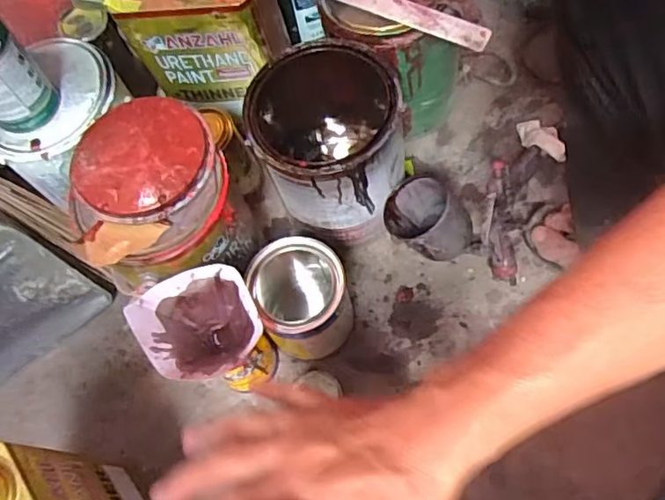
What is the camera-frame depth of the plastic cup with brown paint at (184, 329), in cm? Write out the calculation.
Edge pixels: (143, 352), (251, 298)
True span across the view ~ 12.0 cm
Span in the image = sqrt((251 - 143)**2 + (352 - 298)**2) = 121 px
Focal length ~ 600 px
Depth = focal length * true span / span in the image = 600 * 12.0 / 121 = 59.5 cm
